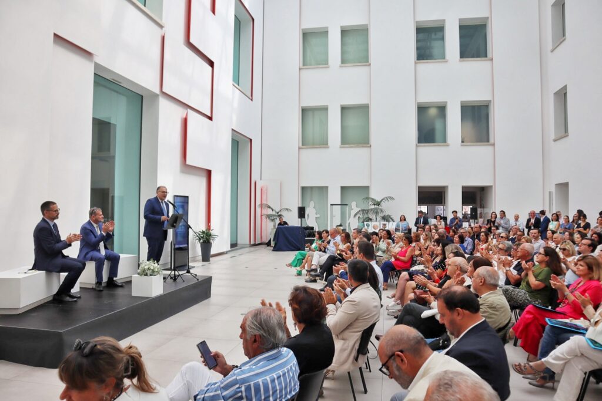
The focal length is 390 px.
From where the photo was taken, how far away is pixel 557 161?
14531 millimetres

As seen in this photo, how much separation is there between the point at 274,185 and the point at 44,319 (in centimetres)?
1388

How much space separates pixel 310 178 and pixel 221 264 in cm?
758

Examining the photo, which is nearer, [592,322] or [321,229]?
[592,322]

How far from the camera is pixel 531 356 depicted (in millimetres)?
3715

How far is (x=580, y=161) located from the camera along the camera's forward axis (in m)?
12.5

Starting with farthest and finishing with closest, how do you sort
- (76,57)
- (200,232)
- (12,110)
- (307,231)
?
(307,231) > (200,232) > (76,57) > (12,110)

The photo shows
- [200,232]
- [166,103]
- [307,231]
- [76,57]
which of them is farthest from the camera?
[307,231]

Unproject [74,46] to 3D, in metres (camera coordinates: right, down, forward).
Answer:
(-3.88, -2.65, 6.71)

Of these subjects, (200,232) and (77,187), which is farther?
(200,232)

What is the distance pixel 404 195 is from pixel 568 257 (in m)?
11.1

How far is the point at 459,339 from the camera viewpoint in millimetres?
2395

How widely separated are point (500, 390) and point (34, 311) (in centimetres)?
465

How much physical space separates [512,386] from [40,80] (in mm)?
7087

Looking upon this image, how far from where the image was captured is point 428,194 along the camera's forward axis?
64.6 ft

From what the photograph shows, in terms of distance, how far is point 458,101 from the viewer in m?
16.6

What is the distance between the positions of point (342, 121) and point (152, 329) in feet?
46.9

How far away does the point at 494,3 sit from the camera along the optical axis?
53.4 ft

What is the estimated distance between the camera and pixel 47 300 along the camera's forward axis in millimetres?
4805

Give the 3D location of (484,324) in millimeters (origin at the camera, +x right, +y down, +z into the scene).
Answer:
(1126, 764, 2395)

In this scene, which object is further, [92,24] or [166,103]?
[166,103]

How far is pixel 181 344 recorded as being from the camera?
4.48 metres

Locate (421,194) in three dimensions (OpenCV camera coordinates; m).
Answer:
(6.12, -0.33, 19.78)
